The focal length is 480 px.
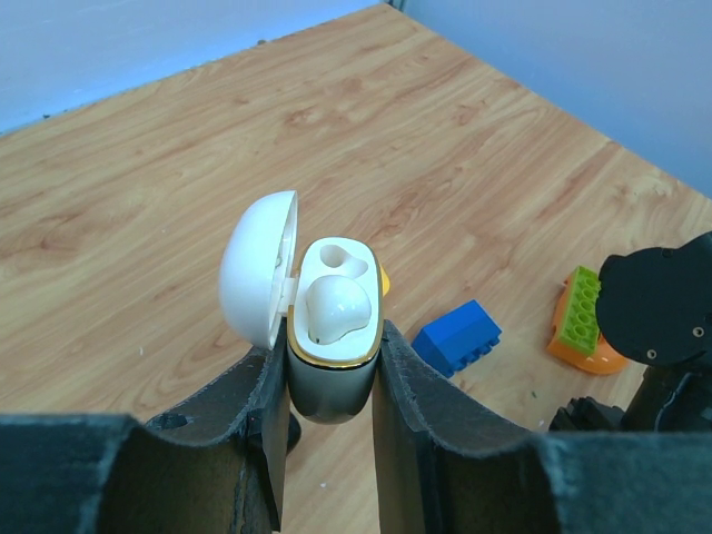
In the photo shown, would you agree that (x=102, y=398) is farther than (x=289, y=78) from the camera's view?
No

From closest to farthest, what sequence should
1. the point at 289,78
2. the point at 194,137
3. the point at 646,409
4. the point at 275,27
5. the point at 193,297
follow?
the point at 646,409 → the point at 193,297 → the point at 194,137 → the point at 289,78 → the point at 275,27

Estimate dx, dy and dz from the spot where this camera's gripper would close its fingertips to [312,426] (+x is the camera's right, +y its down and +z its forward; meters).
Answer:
(-0.027, 0.104, 0.219)

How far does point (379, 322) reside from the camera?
4.54 inches

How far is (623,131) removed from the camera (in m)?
0.750

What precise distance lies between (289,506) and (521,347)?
0.830ft

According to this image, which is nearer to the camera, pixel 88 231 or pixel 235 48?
pixel 88 231

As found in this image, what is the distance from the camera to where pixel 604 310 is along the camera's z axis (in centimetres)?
24.7

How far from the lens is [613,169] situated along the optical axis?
2.207 feet

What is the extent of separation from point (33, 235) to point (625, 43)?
778mm

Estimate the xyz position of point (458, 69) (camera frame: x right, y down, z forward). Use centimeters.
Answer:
(15.8, -30.6, 75.1)

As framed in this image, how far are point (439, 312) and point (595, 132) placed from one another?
1.476ft

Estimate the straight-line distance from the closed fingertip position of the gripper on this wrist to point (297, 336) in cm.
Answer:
4.3

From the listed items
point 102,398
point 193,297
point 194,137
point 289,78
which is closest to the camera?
point 102,398

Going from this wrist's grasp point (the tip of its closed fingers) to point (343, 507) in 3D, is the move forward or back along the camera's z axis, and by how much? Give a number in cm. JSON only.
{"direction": "forward", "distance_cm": 18.8}

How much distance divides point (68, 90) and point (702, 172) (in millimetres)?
849

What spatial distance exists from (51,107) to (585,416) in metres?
0.600

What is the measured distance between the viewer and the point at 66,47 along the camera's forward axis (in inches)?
19.49

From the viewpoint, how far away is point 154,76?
0.591m

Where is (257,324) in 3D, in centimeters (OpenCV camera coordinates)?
(-2.1, 1.2, 10.3)

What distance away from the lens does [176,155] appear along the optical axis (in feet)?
1.682

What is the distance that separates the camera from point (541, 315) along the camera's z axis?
1.589 ft

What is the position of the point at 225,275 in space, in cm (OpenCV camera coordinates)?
(-2.8, 0.2, 10.2)

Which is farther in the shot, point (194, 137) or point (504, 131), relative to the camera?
point (504, 131)

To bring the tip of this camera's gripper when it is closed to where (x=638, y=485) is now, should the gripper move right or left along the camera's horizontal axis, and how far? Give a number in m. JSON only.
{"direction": "right", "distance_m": 0.026}

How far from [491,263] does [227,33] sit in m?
0.465

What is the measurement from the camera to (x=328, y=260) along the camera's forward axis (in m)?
0.136
